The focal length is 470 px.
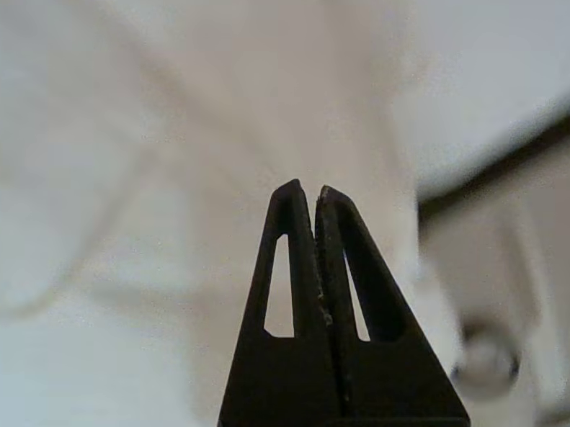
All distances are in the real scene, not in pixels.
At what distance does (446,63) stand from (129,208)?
8.62 inches

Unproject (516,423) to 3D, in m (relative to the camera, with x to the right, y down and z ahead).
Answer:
(0.202, 0.184, 0.404)

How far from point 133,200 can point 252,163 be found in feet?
0.181

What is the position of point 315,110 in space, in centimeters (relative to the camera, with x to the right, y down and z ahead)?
(1.5, -4.9, 22.2)

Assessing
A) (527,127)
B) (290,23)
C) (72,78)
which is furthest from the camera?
(527,127)

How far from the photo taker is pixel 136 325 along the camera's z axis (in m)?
0.208

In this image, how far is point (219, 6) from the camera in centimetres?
19.2

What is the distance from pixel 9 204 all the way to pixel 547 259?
15.39 inches

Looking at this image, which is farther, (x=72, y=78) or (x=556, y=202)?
(x=556, y=202)

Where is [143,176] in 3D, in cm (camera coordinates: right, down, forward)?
(-5.8, -1.5, 19.2)

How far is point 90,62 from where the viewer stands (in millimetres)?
177

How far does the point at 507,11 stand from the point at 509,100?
59mm

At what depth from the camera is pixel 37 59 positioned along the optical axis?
17.3 centimetres

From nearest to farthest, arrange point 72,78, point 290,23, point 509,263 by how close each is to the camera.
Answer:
point 72,78, point 290,23, point 509,263

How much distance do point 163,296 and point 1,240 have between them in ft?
0.227

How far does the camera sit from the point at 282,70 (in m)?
0.210

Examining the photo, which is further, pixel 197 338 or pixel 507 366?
pixel 507 366

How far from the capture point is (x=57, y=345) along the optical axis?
0.647ft

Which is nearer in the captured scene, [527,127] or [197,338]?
[197,338]

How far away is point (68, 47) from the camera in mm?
174

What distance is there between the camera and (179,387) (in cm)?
23.5

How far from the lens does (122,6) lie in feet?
0.583
